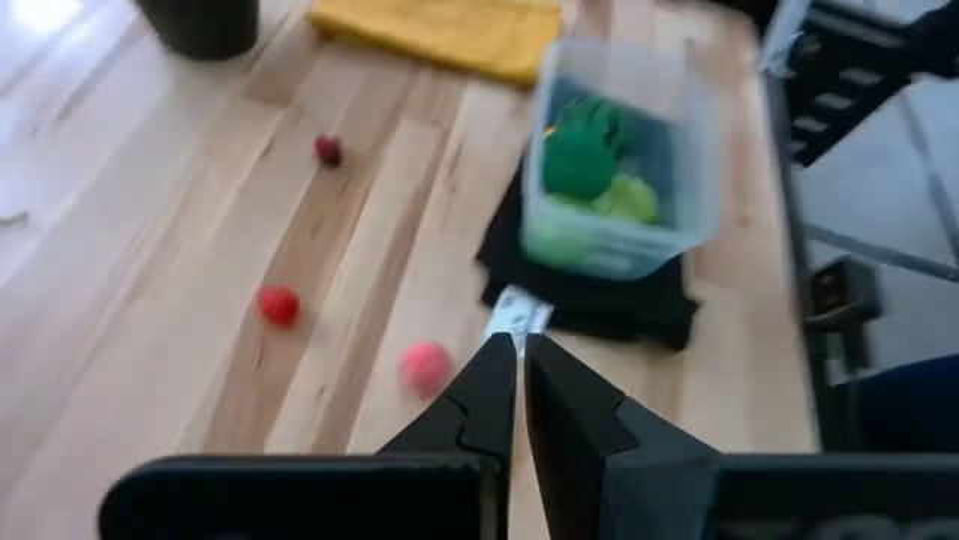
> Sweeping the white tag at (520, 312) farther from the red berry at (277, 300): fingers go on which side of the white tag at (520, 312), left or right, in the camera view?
Left
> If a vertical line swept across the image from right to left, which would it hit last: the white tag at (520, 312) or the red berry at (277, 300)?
The red berry
